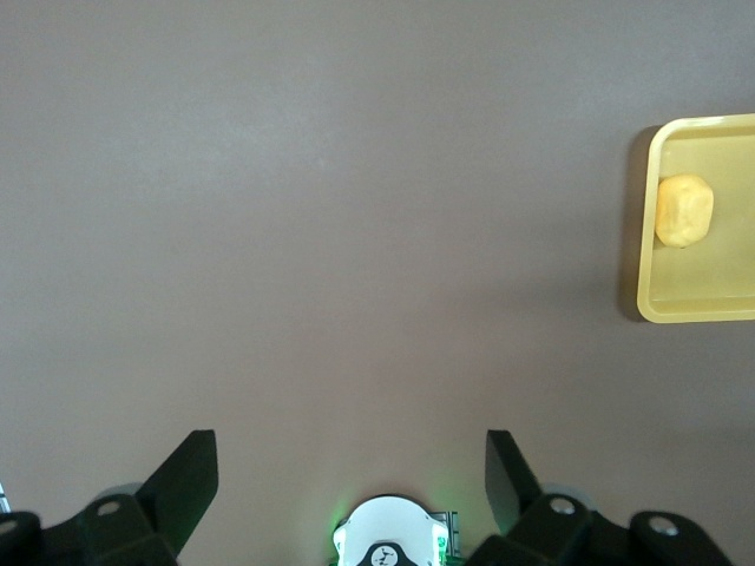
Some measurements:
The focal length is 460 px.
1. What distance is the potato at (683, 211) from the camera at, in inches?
22.1 in.
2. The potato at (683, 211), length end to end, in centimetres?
8.9 cm.
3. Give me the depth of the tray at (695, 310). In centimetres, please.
61.4 cm.
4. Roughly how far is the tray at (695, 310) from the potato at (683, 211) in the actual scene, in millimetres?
145 mm.
